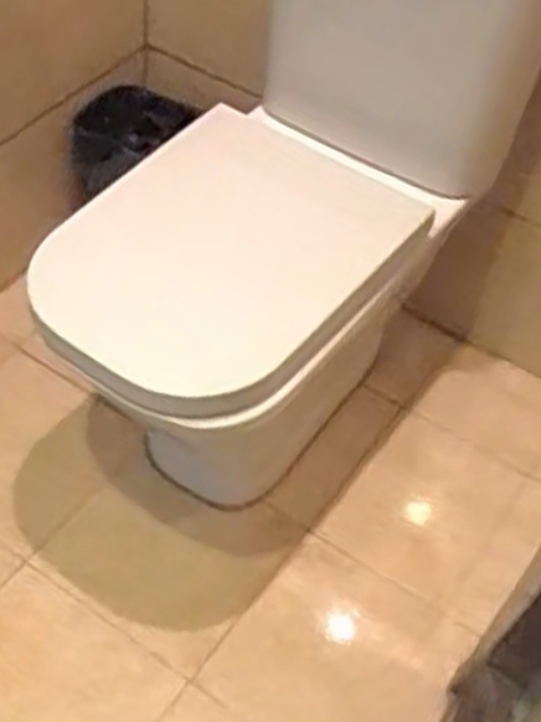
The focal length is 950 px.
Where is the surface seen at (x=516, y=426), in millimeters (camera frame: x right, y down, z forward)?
(313, 84, 1242)

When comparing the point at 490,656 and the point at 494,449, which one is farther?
the point at 494,449

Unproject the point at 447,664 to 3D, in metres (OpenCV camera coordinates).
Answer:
(0.199, 0.343, 1.078)

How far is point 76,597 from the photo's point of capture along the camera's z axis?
1.086 meters

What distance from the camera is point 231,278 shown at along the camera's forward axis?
120.3 cm

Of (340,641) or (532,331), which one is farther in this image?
(532,331)

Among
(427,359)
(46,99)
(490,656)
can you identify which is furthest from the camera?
(427,359)

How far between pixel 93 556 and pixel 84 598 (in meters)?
0.053

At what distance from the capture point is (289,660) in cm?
108.8

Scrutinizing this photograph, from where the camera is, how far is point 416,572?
3.793ft

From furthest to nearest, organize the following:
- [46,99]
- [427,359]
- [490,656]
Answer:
[427,359] → [46,99] → [490,656]

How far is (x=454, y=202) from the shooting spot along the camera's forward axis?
1.032 m

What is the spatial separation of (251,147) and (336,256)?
160 millimetres

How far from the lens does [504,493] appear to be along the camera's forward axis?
120.6cm

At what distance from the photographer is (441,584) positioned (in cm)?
114.2

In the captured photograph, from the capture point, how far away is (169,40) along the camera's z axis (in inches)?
50.43

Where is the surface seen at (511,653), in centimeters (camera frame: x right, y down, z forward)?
(25.8, 31.5, 103.4)

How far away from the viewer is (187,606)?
1.100 metres

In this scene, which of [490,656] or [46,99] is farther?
[46,99]

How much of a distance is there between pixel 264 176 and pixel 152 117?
0.830 feet

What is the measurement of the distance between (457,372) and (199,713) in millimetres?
554

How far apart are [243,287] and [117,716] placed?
21.02 inches

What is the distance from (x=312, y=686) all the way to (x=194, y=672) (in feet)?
0.445
